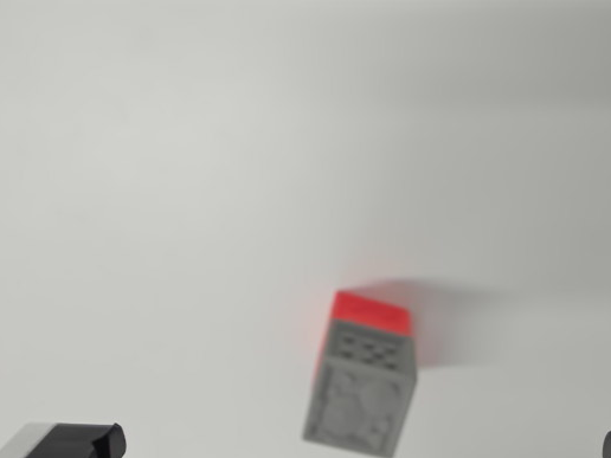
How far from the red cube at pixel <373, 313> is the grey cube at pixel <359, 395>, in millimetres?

88

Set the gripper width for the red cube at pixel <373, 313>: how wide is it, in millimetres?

53

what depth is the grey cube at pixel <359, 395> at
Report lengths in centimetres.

33.0

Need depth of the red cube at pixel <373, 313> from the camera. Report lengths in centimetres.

40.6

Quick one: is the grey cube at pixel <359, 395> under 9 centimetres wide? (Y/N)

Y

